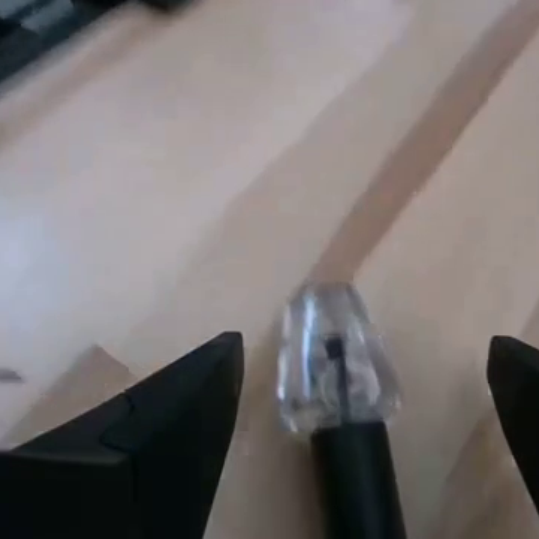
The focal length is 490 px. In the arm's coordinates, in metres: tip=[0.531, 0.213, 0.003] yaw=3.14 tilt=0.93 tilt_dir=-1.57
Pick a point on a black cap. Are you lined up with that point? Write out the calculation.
Black cap: at (357, 476)
Spot straight below the gripper: (366, 364)
Error right in the picture ≈ -0.003 m
Error up in the picture ≈ -0.025 m
Picture right, in the arm's axes = (cos(yaw), sin(yaw)) = (cos(3.14), sin(3.14)) = (-1.000, 0.002)
Picture up, in the arm's axes = (-sin(yaw), cos(yaw)) = (-0.002, -1.000)
Move = error right × picture right + error up × picture up = -0.003 × (-1.000, 0.002) + (-0.025) × (-0.002, -1.000) = (0.003, 0.025) m
Target = tip + move = (0.531, 0.213) + (0.003, 0.025) = (0.534, 0.238) m
Length of the move = √(0.003² + 0.025²) = 0.025 m
Lined up (within 0.02 m)? 0.025 ≥ 0.02, so no
